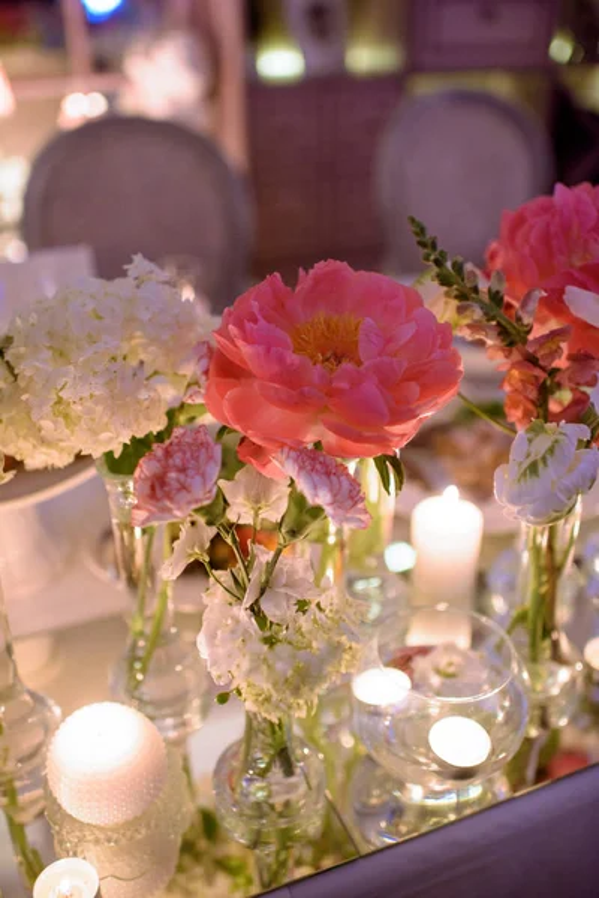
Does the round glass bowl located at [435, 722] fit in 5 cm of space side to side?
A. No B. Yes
A. No
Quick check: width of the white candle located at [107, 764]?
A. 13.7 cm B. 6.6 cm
B. 6.6 cm
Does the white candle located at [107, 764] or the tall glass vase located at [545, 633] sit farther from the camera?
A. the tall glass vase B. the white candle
A. the tall glass vase
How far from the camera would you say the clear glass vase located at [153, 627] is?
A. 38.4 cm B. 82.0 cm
B. 82.0 cm
